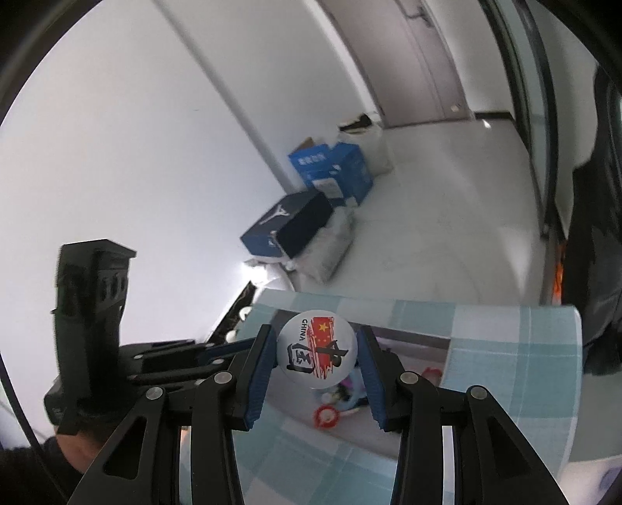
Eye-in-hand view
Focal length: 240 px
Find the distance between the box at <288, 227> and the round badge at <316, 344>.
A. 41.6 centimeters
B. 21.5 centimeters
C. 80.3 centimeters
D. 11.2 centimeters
C
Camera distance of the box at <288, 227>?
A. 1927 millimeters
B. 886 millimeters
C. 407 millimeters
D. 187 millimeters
B
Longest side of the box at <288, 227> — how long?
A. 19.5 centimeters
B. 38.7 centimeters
B
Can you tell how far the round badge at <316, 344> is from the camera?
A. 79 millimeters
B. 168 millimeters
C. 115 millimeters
C
